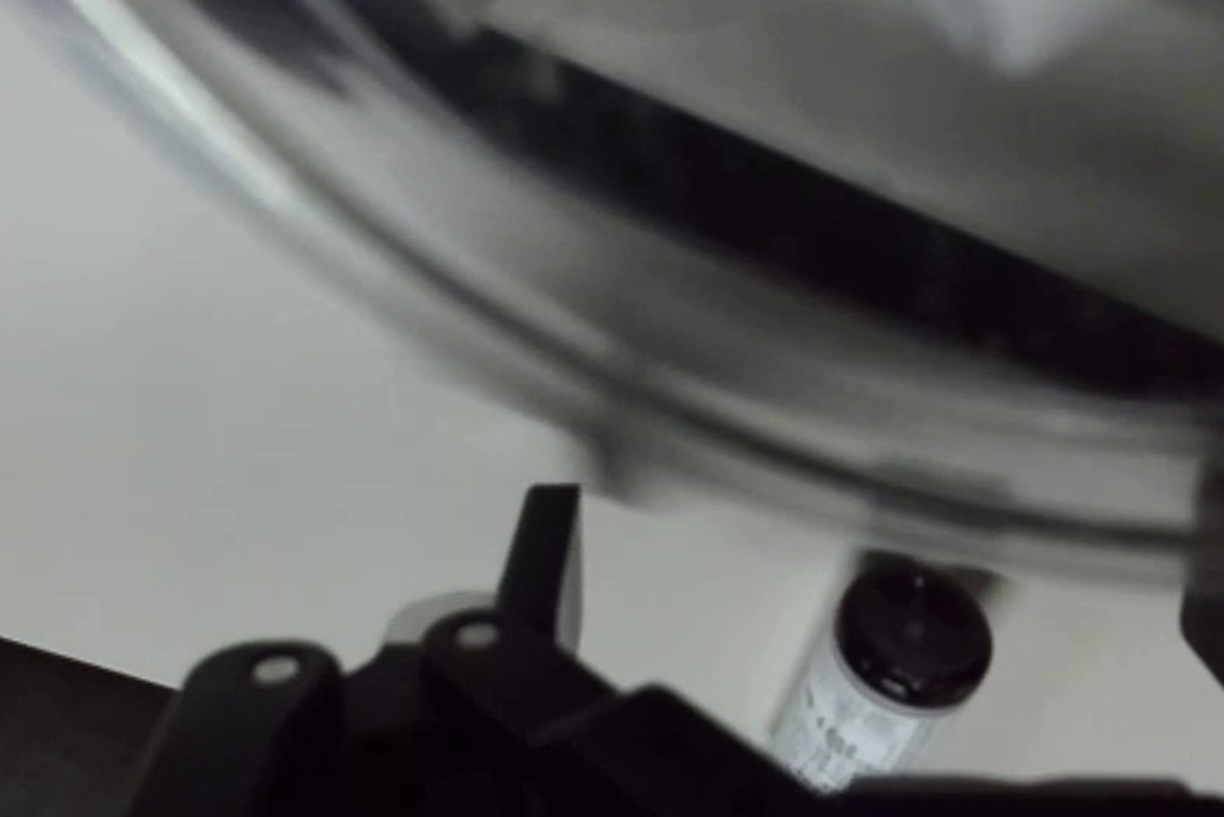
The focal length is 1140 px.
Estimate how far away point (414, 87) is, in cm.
13.3
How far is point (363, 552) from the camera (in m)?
0.20
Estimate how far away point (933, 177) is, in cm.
13.4
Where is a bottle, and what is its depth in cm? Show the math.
Pixel: (894, 670)
Opposite edges: (816, 643), (945, 717)
Size in pixels = sqrt((945 - 816)^2 + (717 - 643)^2) = 149 px
True size: about 2.2 cm
Distance = focal length * true size / size in pixels = 1140 * 2.2 / 149 = 16.8 cm
